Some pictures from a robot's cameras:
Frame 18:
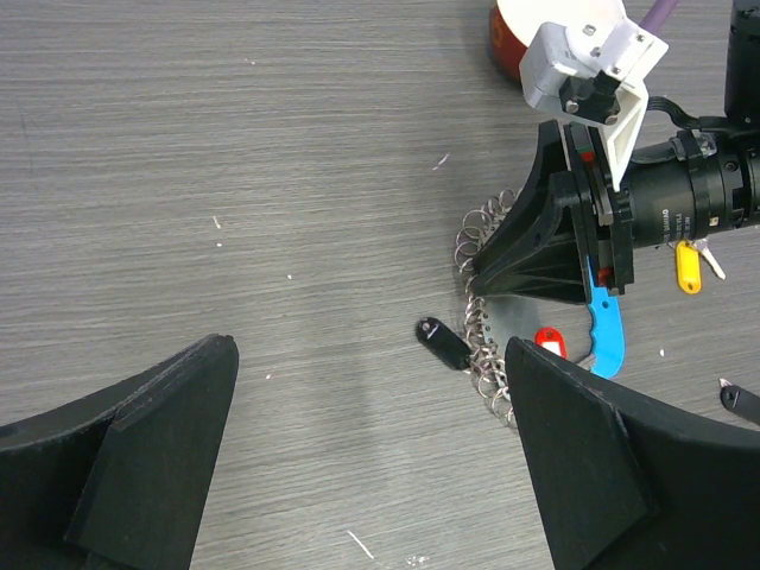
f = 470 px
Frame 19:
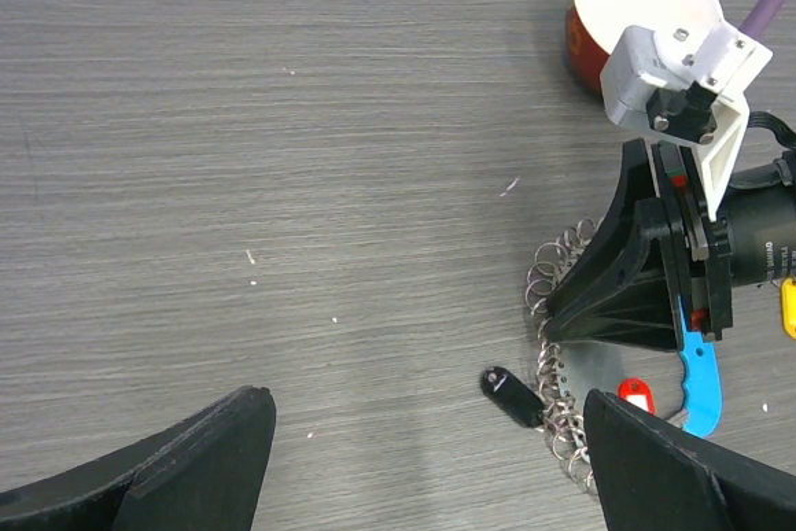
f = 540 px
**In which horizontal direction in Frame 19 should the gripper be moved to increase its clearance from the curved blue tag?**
left

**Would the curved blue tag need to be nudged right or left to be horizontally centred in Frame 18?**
left

